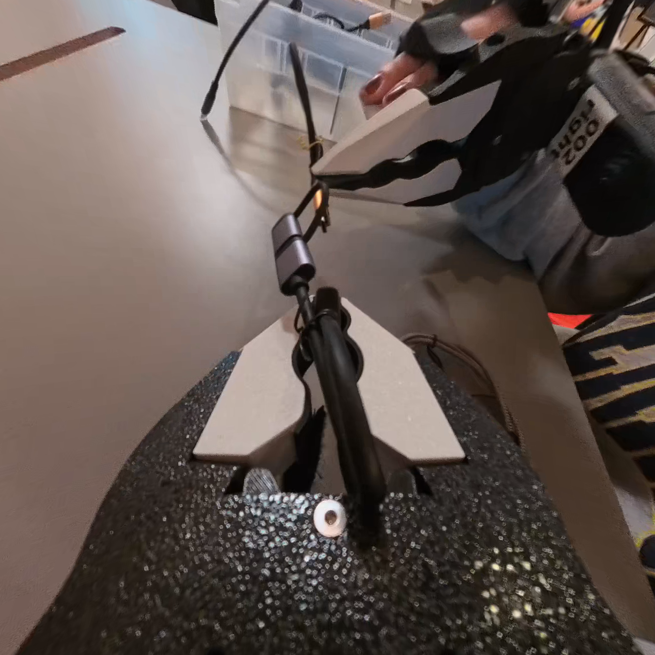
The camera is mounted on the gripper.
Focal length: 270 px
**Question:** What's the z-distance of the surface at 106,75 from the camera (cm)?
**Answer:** 31.7

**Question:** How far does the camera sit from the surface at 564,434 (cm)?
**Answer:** 20.8

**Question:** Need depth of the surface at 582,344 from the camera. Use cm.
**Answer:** 26.1

